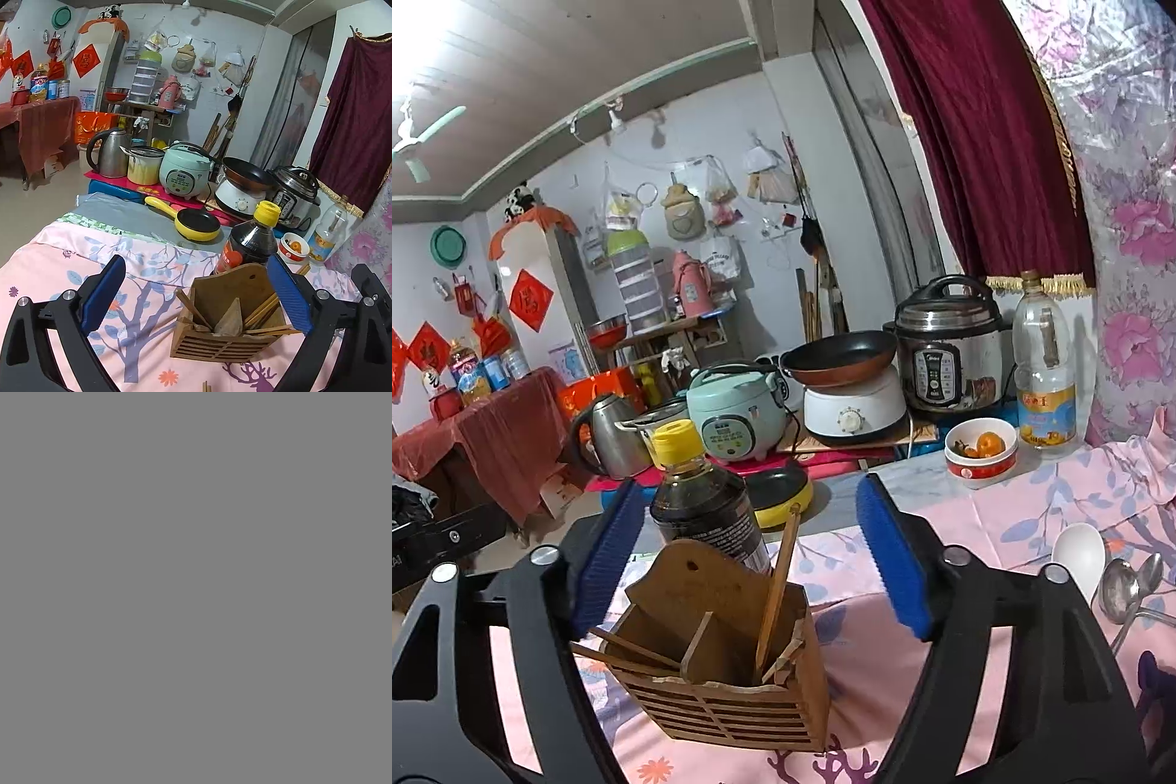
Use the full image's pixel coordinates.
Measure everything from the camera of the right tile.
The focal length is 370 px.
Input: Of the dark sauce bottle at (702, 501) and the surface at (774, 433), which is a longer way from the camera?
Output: The surface at (774, 433)
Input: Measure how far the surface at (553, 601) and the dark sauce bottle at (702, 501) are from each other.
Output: 0.6 ft
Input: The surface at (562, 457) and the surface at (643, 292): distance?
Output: 3.4 ft
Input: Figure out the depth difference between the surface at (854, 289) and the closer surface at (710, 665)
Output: 6.0 ft
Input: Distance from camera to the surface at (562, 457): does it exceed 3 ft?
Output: Yes
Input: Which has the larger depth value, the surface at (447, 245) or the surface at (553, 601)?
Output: The surface at (447, 245)
